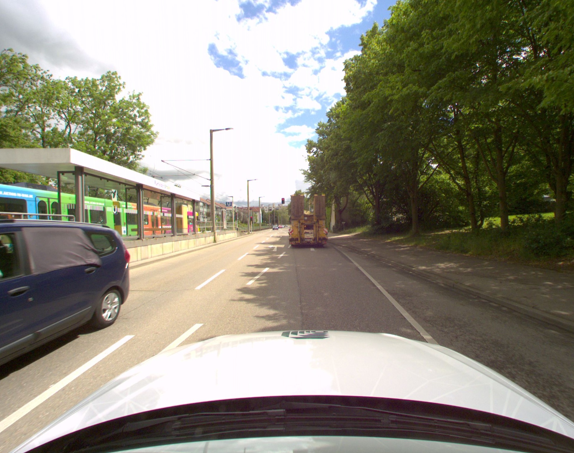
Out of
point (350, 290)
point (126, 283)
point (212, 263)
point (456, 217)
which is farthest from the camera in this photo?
point (456, 217)

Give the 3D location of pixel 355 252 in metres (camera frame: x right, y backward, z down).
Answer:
(3.80, -15.41, 1.41)

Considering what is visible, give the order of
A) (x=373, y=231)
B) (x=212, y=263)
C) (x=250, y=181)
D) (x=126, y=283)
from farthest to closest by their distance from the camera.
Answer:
(x=250, y=181)
(x=373, y=231)
(x=212, y=263)
(x=126, y=283)

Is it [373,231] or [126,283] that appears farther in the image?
[373,231]

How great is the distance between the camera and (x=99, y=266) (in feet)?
14.5

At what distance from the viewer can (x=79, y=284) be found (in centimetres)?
390

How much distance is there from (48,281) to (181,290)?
3706 millimetres

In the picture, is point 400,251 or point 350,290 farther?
point 400,251

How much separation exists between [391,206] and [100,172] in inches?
912

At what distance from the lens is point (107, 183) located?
39.7 feet

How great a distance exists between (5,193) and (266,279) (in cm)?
1228

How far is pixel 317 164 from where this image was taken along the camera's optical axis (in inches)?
1087

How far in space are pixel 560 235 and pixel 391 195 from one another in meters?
18.0

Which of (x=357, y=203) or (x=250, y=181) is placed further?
(x=250, y=181)

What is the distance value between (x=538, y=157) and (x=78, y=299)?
20.5 m

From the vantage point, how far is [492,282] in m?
6.30

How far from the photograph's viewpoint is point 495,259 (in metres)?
9.21

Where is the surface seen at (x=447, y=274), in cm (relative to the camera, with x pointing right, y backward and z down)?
(444, -766, 129)

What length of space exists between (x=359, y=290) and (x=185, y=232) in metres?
14.0

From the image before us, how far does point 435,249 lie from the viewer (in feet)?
42.5

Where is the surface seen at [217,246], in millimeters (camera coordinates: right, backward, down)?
(-5154, -21613, 1460)

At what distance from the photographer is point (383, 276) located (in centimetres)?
824

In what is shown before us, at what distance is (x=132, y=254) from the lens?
5.25m
